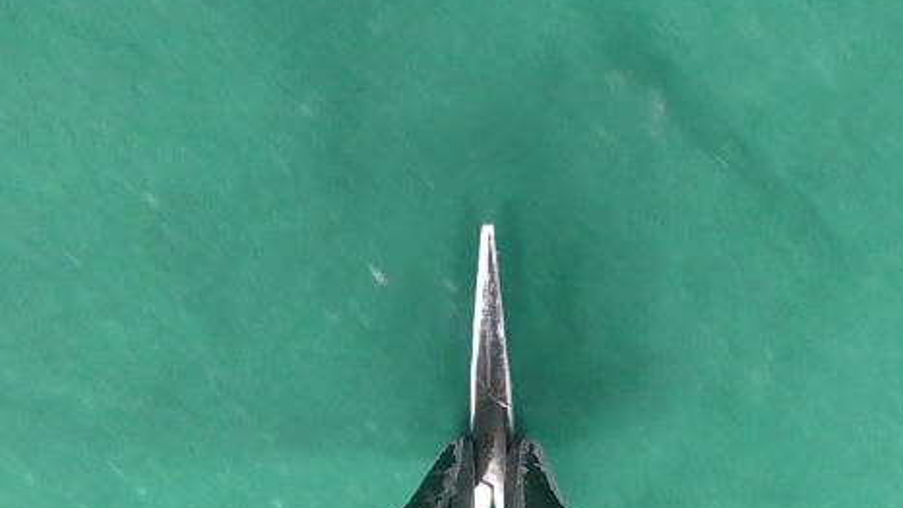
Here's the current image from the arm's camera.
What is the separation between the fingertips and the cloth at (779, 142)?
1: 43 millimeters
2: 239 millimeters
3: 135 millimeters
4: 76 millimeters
4
